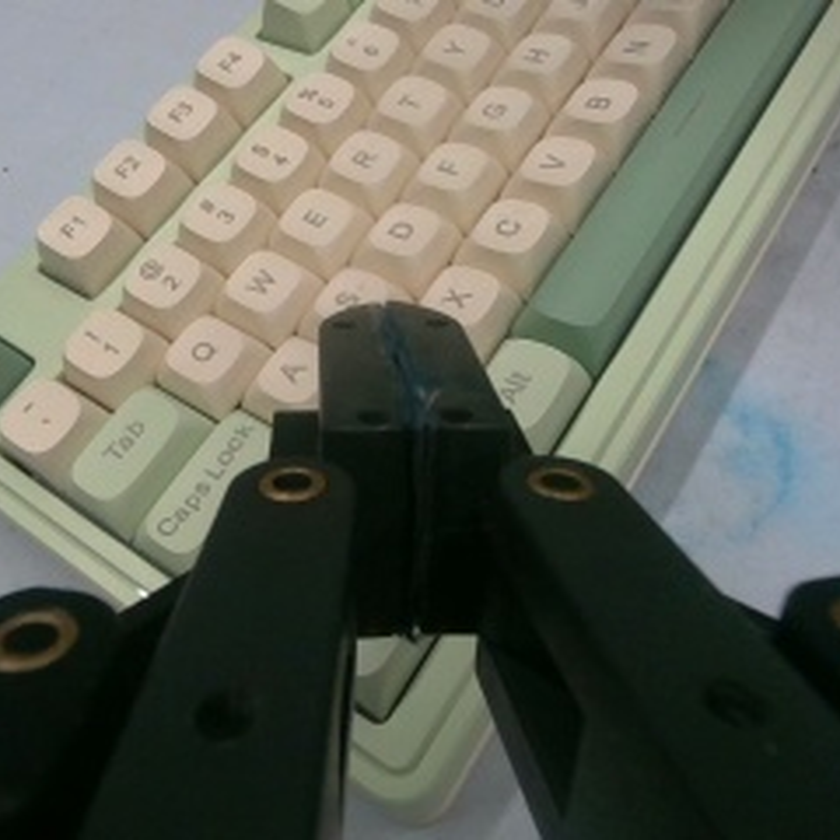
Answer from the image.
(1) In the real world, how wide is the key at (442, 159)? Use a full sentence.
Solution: The key at (442, 159) is approximately 1.5 cm in width.
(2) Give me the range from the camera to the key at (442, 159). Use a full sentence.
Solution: The depth of the key at (442, 159) is 16.1 cm.
